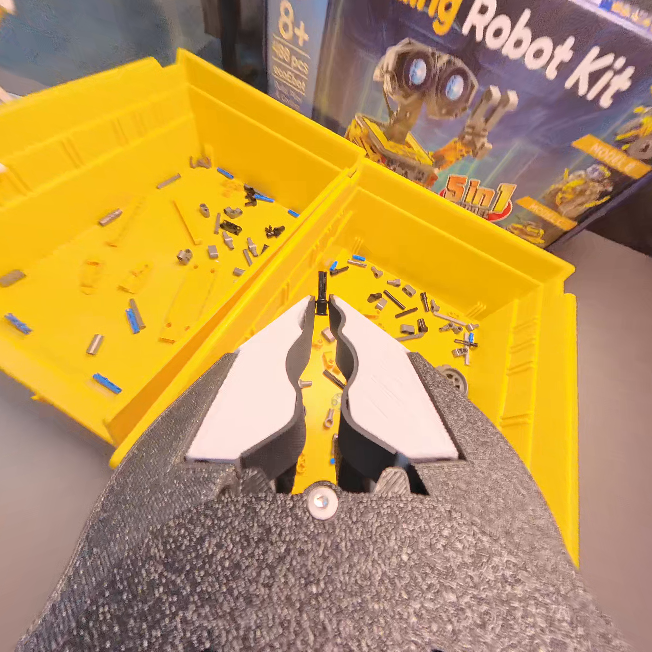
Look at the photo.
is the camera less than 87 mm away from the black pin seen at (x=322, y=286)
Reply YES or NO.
NO.

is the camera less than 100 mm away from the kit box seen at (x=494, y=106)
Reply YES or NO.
NO.

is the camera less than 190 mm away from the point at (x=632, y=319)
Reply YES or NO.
NO.

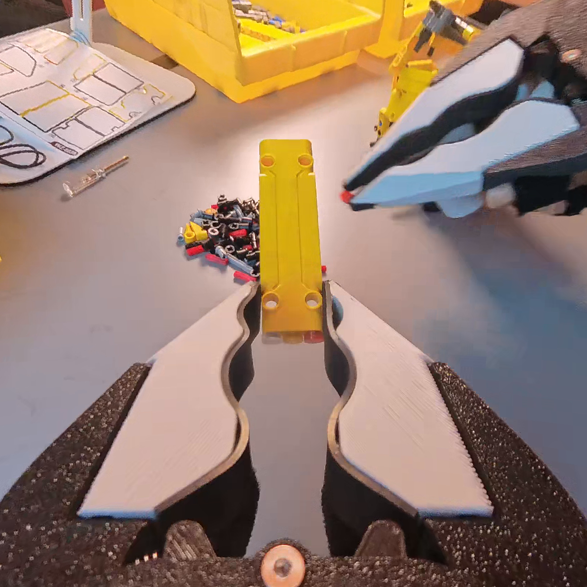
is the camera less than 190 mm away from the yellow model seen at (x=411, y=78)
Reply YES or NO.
NO.

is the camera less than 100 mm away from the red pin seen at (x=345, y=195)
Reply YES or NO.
NO.

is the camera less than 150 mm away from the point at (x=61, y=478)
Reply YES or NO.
YES.

